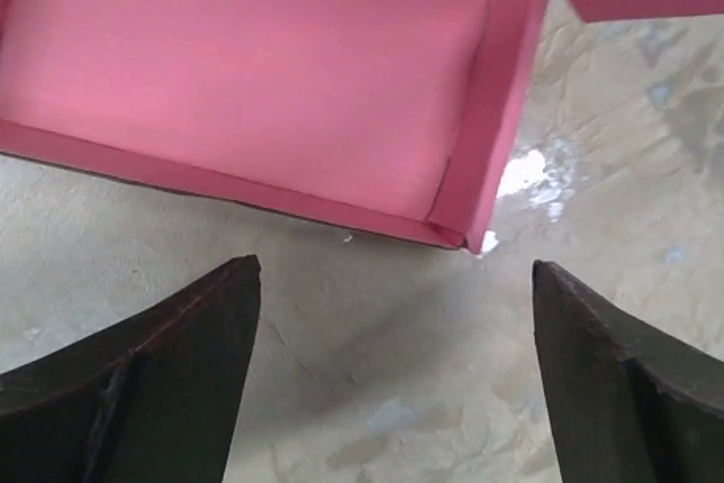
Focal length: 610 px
1. How far ahead along the tool axis is the paper box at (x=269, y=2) from the TCP?
63 mm
2. How far across, left or right, is the paper box from the jaws?
Left 34 mm
